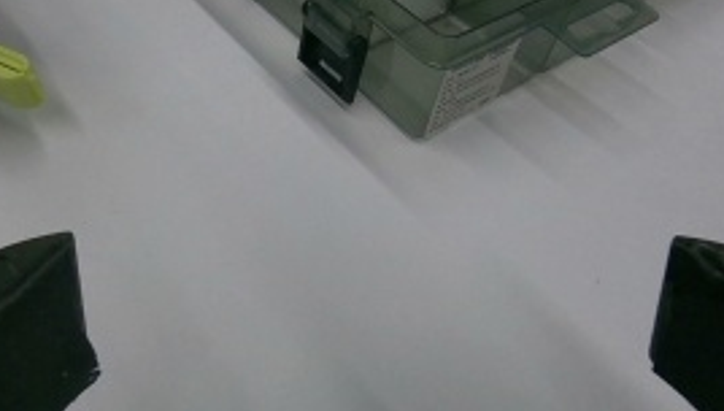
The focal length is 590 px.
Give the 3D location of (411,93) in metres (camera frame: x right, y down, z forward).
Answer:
(0.015, -0.035, 0.184)

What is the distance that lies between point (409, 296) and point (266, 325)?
0.129ft

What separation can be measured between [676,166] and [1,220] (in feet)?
0.696

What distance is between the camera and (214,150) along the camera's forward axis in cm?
18.0

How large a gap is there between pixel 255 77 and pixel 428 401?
12.4cm

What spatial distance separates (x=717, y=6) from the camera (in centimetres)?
27.7

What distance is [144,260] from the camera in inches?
6.01

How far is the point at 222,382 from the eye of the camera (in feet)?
0.445

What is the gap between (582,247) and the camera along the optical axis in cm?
17.8

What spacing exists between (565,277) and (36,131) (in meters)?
0.164

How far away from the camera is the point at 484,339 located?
0.154 meters

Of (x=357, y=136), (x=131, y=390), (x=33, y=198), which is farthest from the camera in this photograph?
(x=357, y=136)

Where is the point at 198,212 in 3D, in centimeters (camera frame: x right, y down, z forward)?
(-4.7, 0.2, 16.5)

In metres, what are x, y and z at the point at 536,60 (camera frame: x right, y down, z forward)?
(0.061, -0.051, 0.213)

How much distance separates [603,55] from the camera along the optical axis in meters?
0.241

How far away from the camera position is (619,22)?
0.635ft

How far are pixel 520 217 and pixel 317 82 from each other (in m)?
0.083

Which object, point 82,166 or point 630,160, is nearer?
point 82,166

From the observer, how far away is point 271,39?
21.8 cm

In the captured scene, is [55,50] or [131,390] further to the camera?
[55,50]

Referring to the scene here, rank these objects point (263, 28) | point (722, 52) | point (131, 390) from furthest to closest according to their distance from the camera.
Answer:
1. point (722, 52)
2. point (263, 28)
3. point (131, 390)

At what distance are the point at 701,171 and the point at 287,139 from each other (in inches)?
5.48

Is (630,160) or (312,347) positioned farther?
(630,160)
